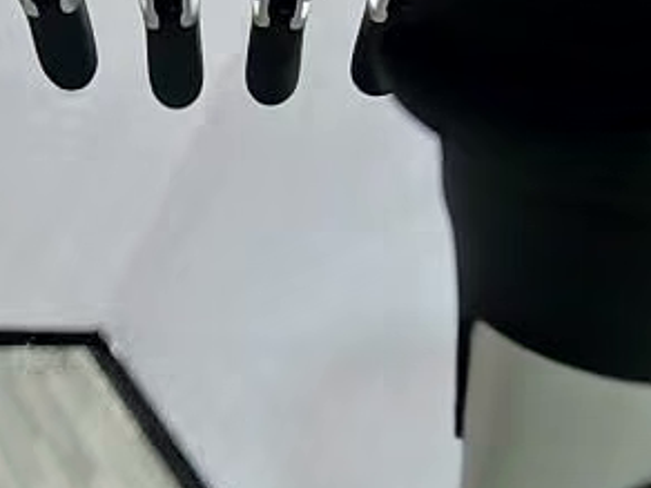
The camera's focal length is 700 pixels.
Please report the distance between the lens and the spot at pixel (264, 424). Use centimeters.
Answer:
110.1 centimeters.
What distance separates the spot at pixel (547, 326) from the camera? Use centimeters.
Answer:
6.7 centimeters.
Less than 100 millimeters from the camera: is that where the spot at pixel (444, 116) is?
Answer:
Yes.
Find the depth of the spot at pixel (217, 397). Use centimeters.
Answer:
117.6 centimeters.
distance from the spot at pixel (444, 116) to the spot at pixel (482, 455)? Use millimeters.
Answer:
41 millimeters.
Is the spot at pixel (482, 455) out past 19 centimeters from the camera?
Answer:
No.
